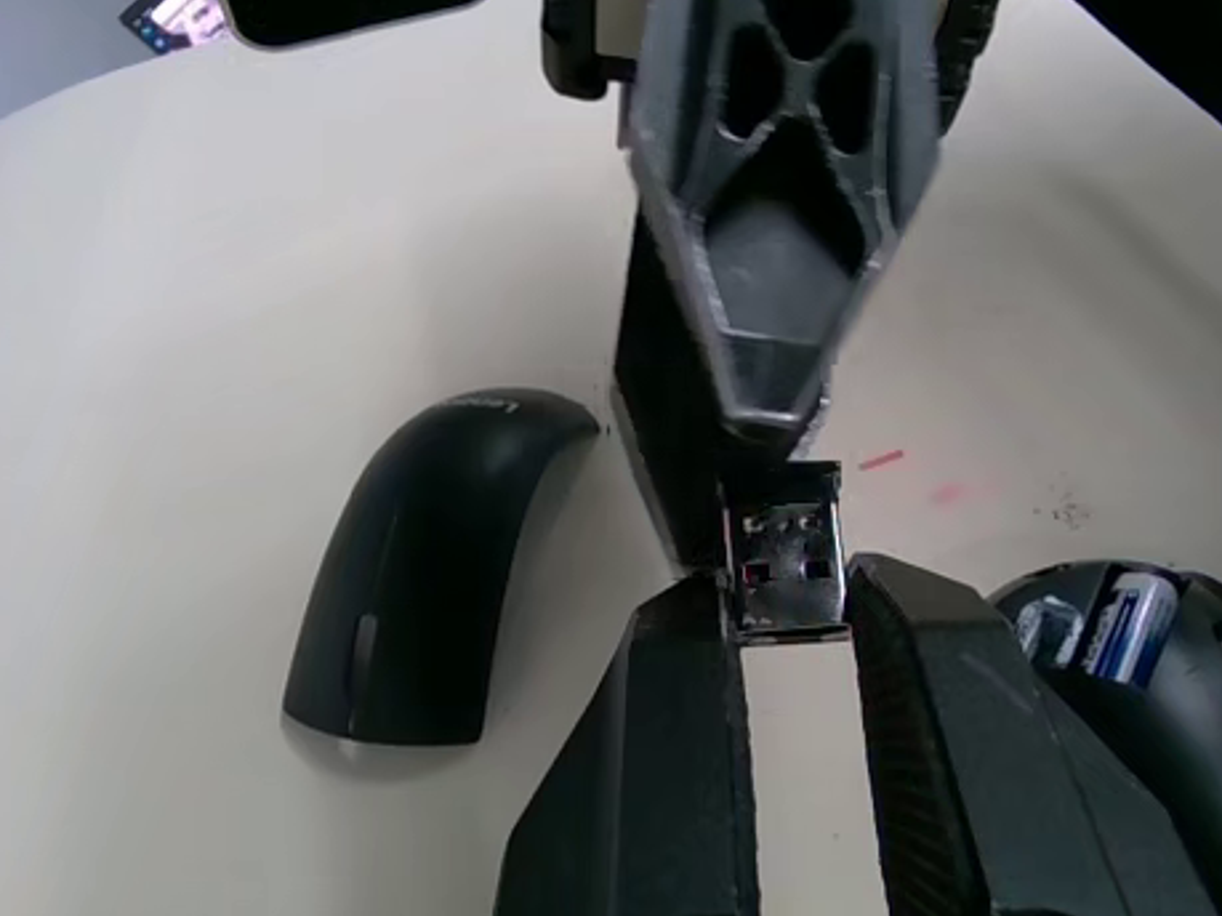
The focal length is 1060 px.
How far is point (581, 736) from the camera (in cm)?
7.5
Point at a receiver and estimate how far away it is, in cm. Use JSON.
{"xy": [778, 568], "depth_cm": 10.8}
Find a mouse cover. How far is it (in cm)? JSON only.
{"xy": [429, 600], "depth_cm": 25.1}
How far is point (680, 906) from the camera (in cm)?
6.0
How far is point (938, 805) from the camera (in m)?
0.067
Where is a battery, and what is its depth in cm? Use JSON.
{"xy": [1116, 629], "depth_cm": 19.0}
